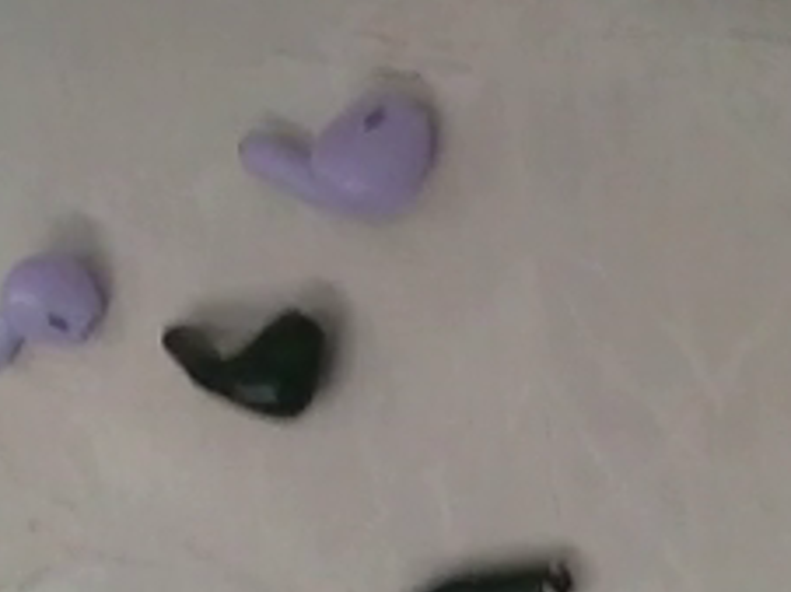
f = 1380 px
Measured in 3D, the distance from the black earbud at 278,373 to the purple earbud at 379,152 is 3.5 cm.
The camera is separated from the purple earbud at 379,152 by 18.6 cm.
